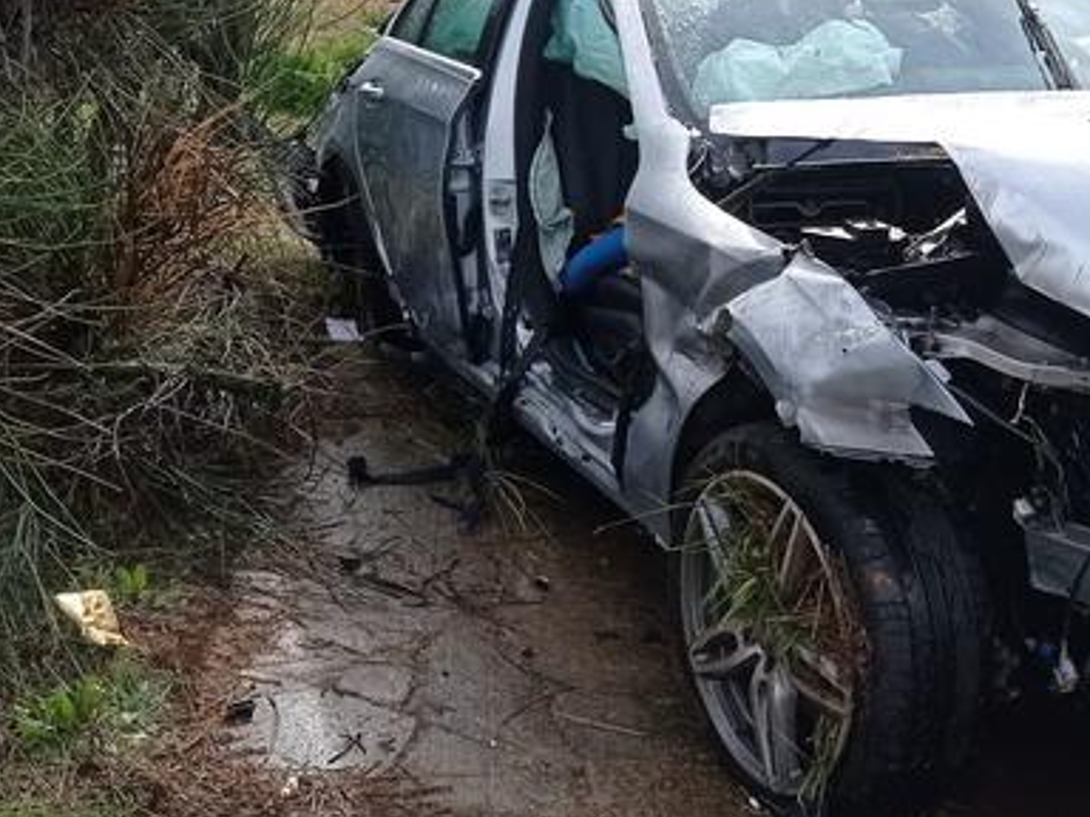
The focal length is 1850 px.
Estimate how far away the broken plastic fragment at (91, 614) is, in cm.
402.0
